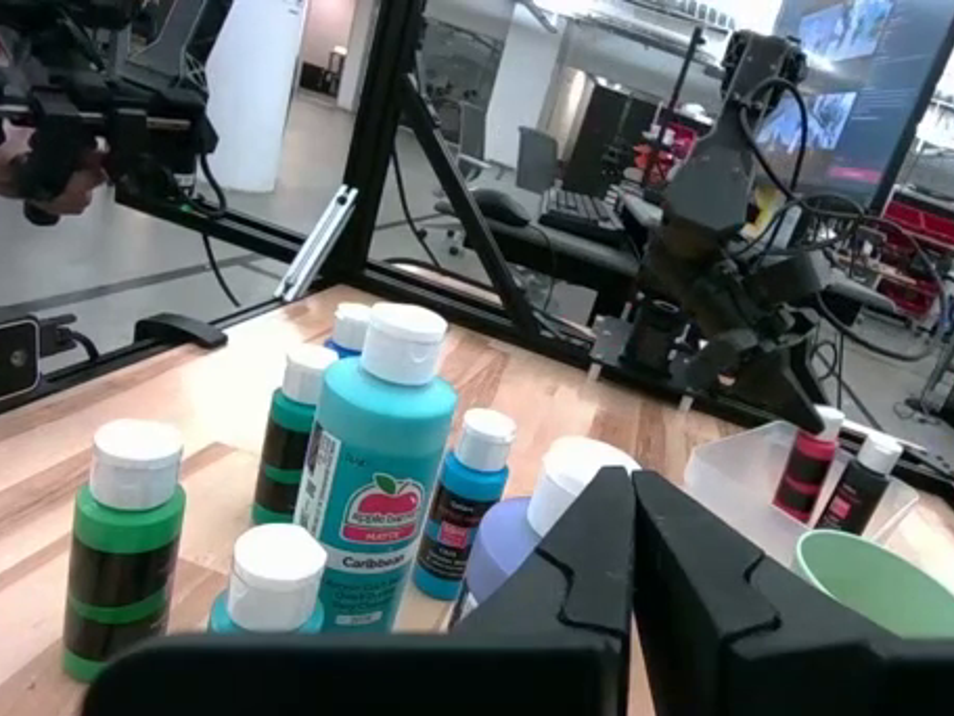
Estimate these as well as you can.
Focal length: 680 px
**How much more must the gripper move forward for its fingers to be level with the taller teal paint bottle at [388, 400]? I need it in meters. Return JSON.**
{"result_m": 0.123}

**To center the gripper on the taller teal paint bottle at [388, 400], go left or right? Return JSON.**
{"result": "left"}

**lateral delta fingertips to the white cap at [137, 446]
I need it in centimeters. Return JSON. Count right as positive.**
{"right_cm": -16.0}

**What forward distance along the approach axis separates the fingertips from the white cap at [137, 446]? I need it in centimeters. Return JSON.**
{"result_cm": 11.4}

